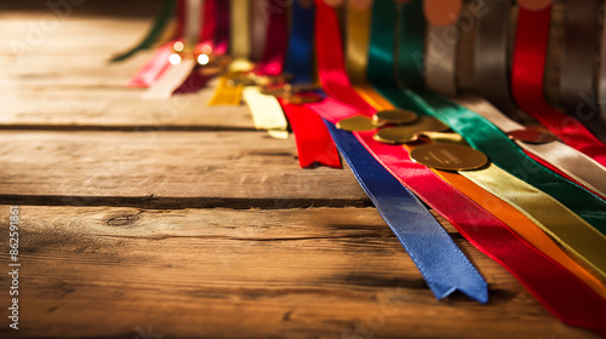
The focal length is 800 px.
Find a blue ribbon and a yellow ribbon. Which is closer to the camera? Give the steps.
Blue ribbon: pixel (412, 224), depth: about 48.3 cm
Yellow ribbon: pixel (266, 111), depth: about 67.0 cm
Comparison: 48.3 < 67.0
Answer: blue ribbon
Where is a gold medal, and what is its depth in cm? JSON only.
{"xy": [449, 156], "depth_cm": 55.4}
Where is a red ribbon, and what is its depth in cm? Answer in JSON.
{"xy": [312, 137], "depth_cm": 60.7}
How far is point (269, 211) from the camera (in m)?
0.507
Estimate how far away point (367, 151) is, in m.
0.574
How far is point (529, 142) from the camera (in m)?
0.575
